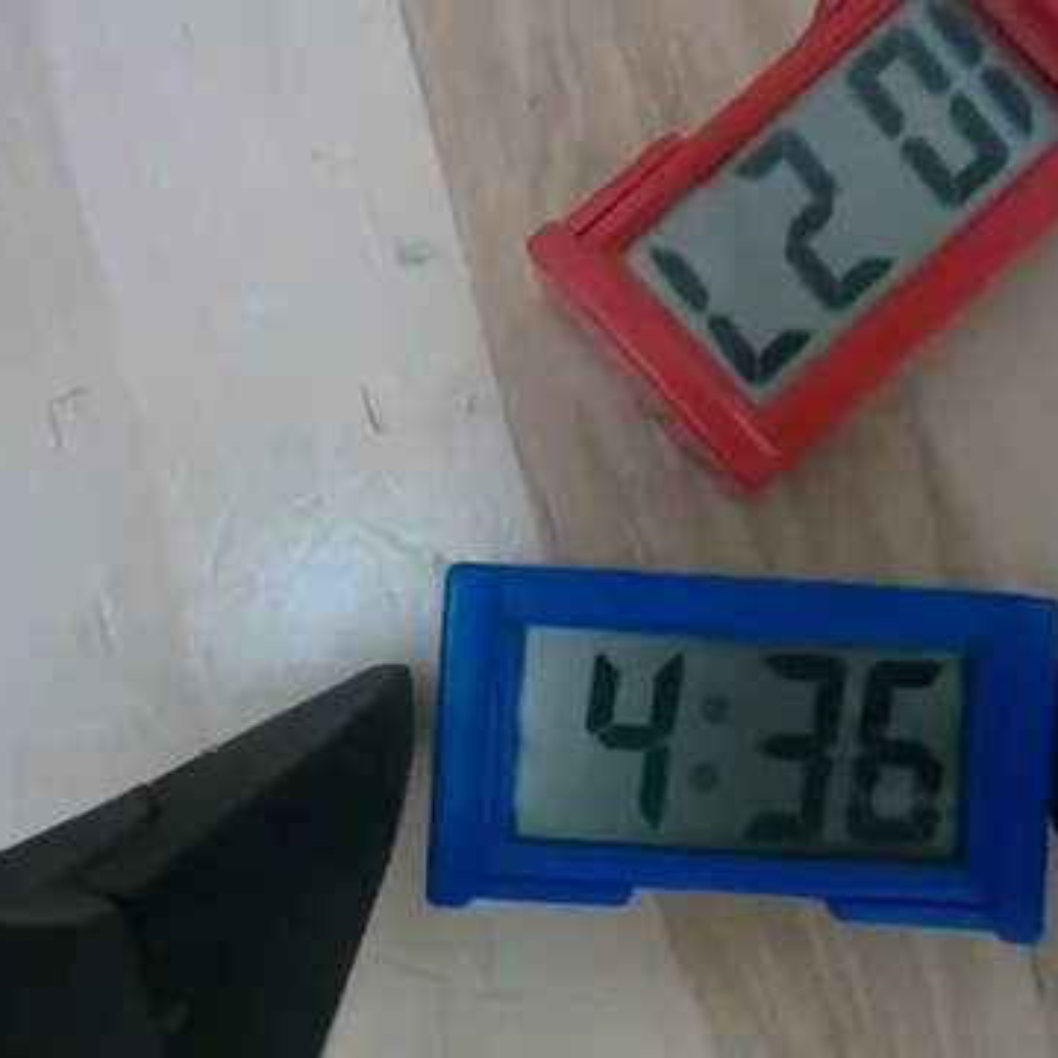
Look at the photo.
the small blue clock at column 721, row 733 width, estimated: 3 cm
